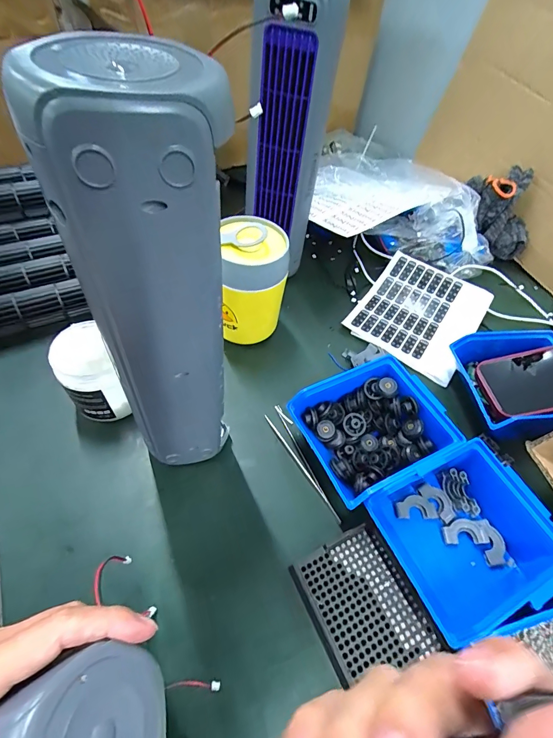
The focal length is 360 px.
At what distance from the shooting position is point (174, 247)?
18.9 cm

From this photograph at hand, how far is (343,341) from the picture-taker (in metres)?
0.494

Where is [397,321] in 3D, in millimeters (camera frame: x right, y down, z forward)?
(173, -69, 519)

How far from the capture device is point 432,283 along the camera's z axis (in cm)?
55.6

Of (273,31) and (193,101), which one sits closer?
(193,101)

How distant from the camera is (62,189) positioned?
15.2cm

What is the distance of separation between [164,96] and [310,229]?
505mm

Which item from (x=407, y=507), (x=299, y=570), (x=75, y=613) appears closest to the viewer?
(x=75, y=613)

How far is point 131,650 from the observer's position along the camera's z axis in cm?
20.3

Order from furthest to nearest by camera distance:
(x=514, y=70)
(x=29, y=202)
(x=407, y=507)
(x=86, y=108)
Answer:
(x=514, y=70) → (x=29, y=202) → (x=407, y=507) → (x=86, y=108)

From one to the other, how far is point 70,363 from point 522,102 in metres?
0.806

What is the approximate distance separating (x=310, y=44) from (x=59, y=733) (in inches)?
20.11

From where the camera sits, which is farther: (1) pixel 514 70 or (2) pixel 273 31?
(1) pixel 514 70

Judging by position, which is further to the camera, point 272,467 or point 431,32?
point 431,32

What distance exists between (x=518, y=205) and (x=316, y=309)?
407 millimetres

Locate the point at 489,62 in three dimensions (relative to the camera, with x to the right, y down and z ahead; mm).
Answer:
(346, -498, 588)

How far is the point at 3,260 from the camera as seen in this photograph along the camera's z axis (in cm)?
47.1

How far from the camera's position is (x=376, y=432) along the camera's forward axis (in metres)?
0.403

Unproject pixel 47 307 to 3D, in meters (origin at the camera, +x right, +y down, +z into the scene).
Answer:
(-0.280, -0.075, 0.442)

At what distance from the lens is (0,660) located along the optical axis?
17.9 centimetres

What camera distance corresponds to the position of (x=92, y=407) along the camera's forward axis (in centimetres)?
36.3

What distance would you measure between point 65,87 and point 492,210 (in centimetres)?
64.0

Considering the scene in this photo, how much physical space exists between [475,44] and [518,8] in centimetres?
7.1
